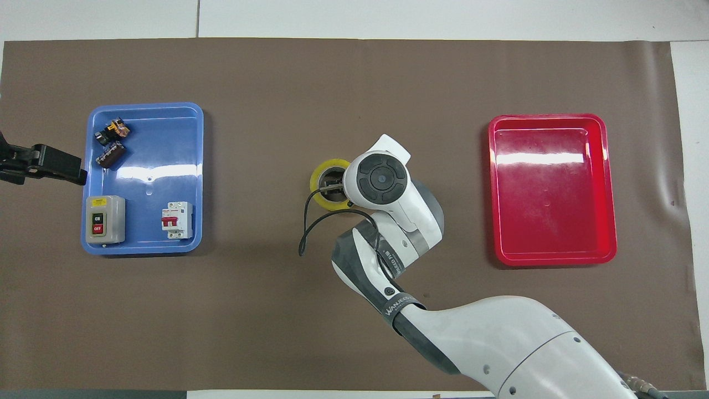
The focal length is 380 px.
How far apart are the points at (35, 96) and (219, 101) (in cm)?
43.2
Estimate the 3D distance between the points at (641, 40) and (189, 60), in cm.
106.5
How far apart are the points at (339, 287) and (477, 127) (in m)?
0.48
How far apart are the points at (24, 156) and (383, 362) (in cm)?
70.6
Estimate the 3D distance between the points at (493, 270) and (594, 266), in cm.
21.9
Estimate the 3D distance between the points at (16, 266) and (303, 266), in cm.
63.7
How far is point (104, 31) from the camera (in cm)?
91.0
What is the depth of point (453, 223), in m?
0.85
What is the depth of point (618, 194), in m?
0.84
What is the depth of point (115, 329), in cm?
81.7
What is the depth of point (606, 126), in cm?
85.0
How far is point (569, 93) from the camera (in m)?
0.88
